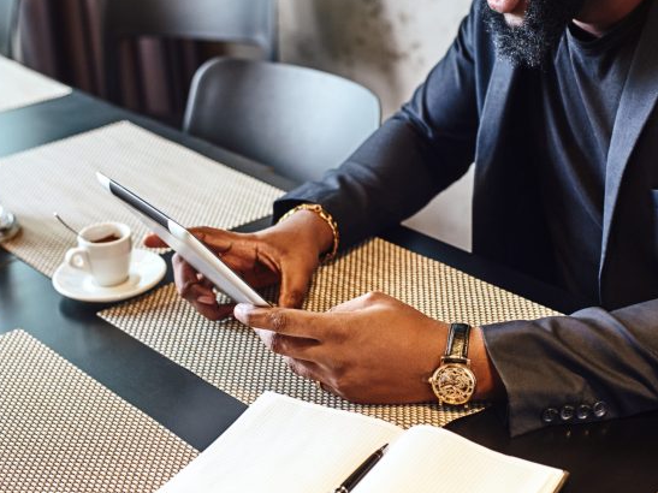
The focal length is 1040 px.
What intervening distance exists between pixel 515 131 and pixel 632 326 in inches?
20.6

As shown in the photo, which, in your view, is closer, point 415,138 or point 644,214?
point 644,214

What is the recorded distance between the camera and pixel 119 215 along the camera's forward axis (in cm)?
147

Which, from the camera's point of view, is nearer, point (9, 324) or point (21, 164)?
point (9, 324)

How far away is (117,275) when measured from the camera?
1.26 meters

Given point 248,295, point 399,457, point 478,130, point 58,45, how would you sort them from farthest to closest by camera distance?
point 58,45 → point 478,130 → point 248,295 → point 399,457

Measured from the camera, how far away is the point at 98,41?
3.17 m

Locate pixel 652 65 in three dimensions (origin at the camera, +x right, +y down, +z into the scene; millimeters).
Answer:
(383, -215, 1211)

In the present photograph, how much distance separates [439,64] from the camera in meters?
1.59

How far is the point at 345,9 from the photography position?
2794 mm

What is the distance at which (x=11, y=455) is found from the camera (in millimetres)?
970

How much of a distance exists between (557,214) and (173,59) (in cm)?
201

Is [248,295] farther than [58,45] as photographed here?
No

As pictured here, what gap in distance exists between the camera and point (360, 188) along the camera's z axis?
1403 mm

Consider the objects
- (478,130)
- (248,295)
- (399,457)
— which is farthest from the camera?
(478,130)

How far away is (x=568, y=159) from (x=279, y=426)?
2.16 ft

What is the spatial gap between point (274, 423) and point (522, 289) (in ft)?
1.31

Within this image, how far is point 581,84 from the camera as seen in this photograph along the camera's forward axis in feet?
4.51

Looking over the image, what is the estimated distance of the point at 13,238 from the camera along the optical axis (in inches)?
55.9

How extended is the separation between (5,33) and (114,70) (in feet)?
0.99

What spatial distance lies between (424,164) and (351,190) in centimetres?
18

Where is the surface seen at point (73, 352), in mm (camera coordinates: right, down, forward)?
(-278, 116, 1142)

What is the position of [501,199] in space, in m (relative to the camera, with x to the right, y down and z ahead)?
(0.25, -0.07, 1.53)
